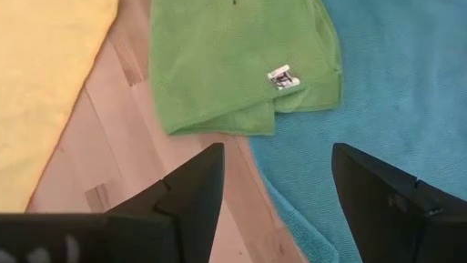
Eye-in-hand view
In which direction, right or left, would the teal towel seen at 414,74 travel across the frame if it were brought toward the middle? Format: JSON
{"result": "left"}
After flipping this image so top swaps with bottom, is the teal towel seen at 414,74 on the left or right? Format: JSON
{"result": "right"}
